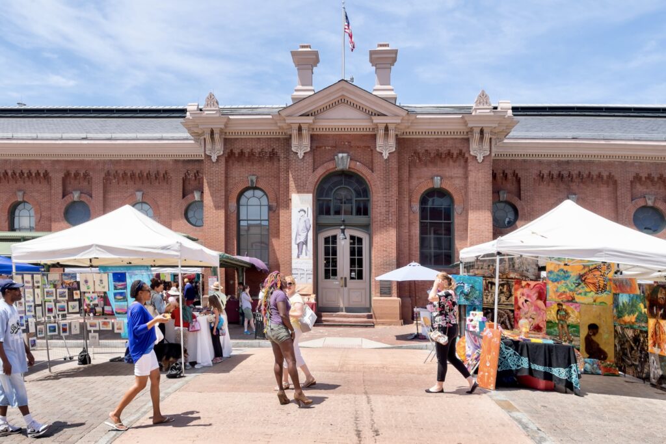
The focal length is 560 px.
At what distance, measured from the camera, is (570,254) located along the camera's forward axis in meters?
9.62

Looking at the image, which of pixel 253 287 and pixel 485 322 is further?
pixel 253 287

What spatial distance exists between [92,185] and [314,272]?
1001cm

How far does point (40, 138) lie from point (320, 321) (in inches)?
555

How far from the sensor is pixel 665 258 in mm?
9422

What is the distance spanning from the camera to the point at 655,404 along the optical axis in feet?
28.8

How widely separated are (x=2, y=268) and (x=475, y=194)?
590 inches

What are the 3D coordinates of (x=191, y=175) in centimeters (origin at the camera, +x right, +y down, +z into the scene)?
(-571, -189, 2244)

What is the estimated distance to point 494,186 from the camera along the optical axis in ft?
72.8

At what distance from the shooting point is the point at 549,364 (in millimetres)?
9516

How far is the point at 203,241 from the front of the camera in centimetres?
2098

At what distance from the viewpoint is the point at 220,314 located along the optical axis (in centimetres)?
1221

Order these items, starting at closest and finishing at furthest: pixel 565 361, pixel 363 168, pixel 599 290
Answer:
pixel 565 361
pixel 599 290
pixel 363 168

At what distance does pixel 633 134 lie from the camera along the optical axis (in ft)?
77.2

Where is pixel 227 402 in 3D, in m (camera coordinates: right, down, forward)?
(-1.59, 2.70, 8.34)

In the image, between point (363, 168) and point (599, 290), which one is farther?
point (363, 168)

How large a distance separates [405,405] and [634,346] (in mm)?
5448

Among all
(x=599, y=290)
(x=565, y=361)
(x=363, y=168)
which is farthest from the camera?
(x=363, y=168)

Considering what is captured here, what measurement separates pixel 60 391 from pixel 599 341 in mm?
10116

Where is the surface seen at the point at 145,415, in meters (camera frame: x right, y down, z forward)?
(-2.57, 2.65, 7.61)

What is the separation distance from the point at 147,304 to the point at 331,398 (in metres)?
4.87

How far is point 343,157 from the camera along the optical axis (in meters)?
20.3

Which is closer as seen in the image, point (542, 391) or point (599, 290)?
point (542, 391)
